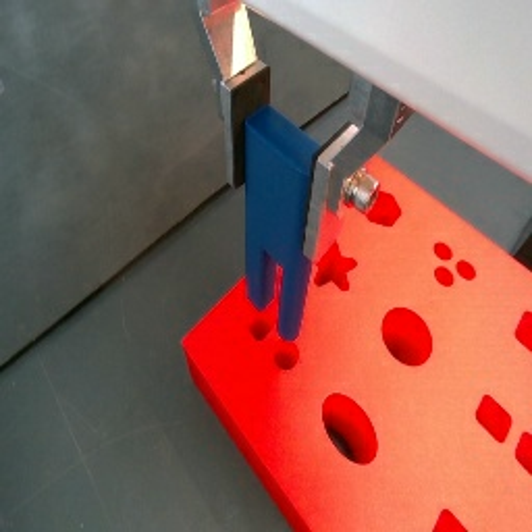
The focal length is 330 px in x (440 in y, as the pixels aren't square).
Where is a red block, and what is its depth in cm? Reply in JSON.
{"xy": [379, 414], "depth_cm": 20.5}
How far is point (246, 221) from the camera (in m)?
0.17
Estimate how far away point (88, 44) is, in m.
0.28
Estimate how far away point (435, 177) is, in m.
0.38
